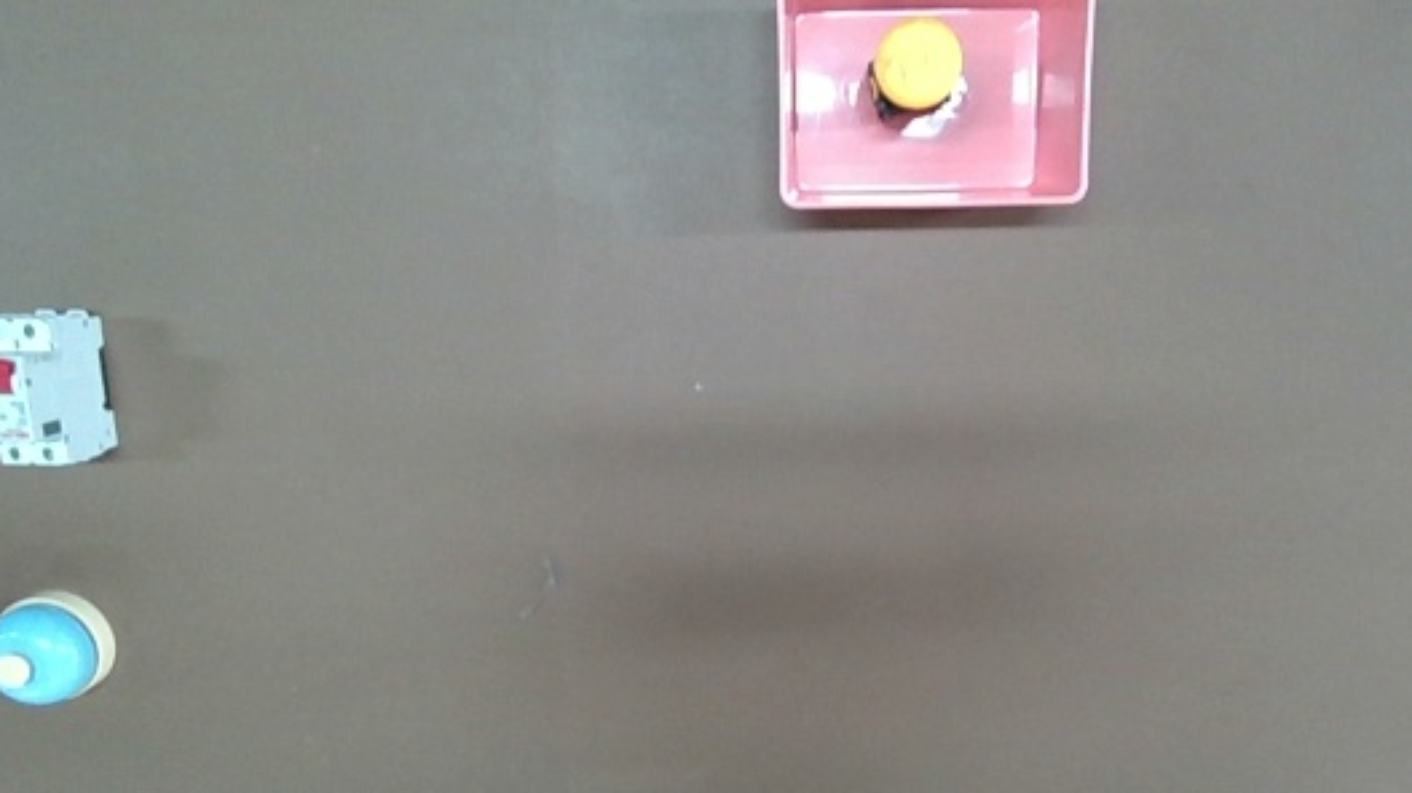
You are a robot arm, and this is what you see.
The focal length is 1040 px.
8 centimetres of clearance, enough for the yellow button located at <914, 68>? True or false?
True
